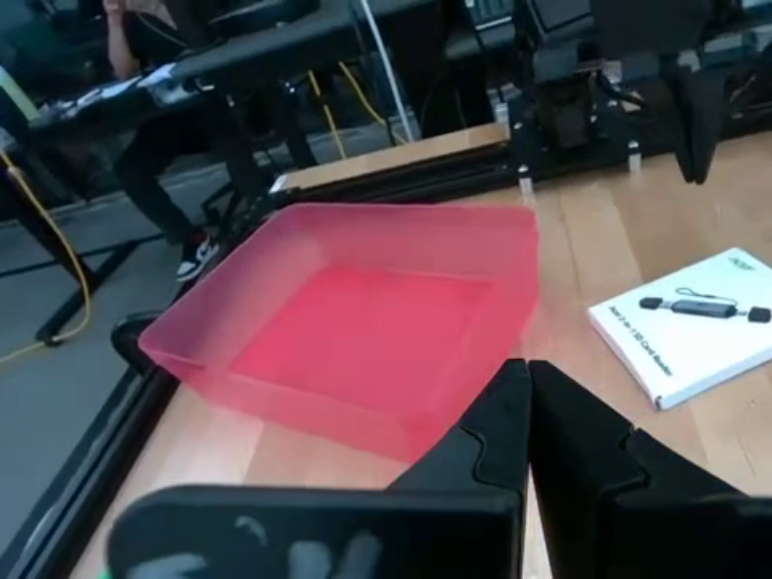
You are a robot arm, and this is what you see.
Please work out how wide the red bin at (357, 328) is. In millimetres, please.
Approximately 275 millimetres.
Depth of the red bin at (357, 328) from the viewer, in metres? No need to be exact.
Roughly 0.43 metres from the viewpoint.
